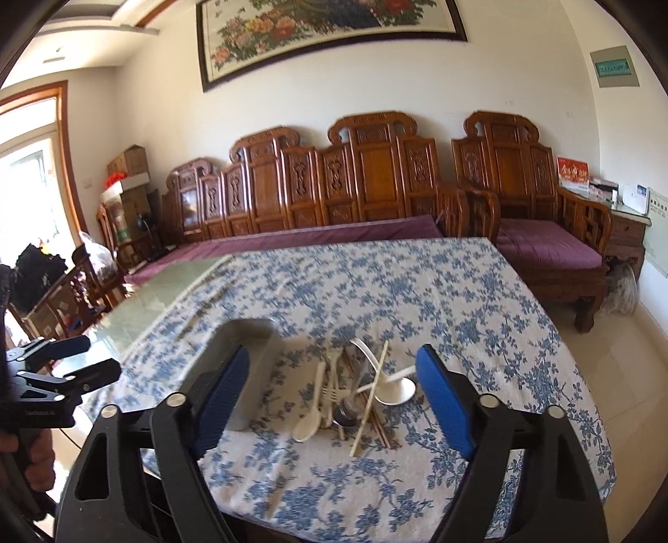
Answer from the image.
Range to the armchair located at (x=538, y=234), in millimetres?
922 millimetres

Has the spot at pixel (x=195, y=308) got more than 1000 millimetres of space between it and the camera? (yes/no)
no

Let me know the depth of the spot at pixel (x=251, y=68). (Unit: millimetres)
1202 millimetres

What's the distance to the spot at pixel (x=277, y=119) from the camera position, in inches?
54.4 inches

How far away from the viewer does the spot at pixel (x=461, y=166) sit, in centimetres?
121.4 centimetres

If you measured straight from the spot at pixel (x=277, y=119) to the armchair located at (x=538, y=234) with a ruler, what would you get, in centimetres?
162.9 centimetres

